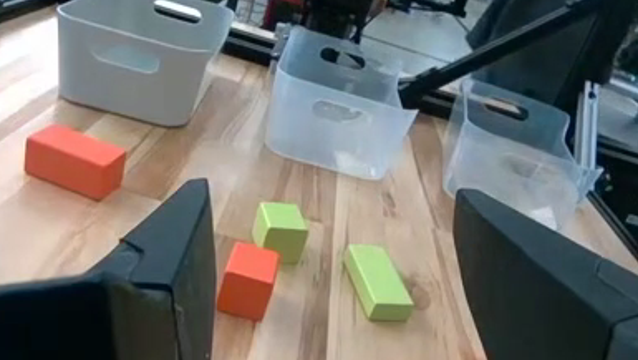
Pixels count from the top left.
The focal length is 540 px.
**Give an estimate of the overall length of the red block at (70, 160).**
6.8 centimeters

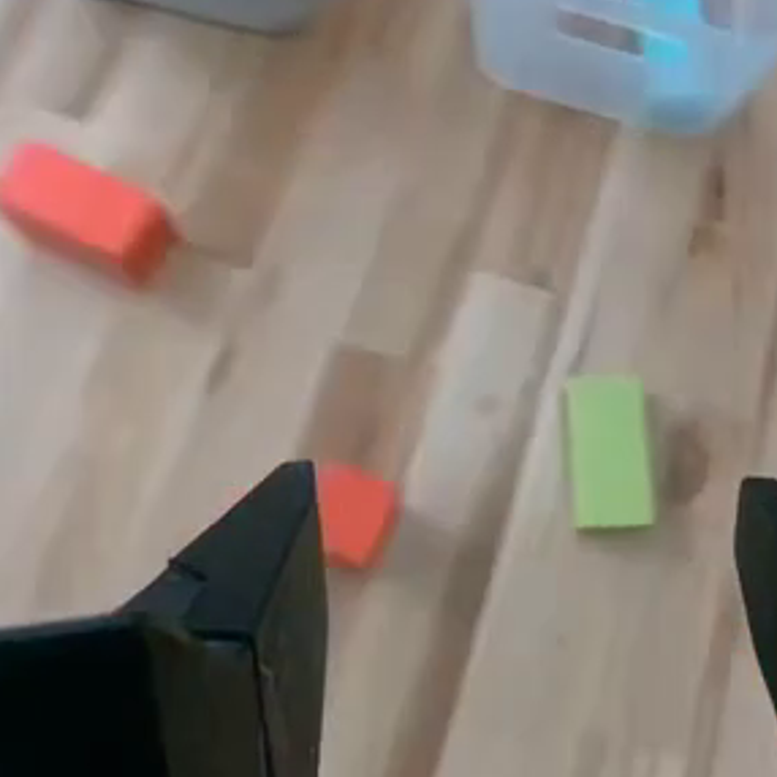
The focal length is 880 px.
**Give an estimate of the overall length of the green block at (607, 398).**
6.1 centimeters

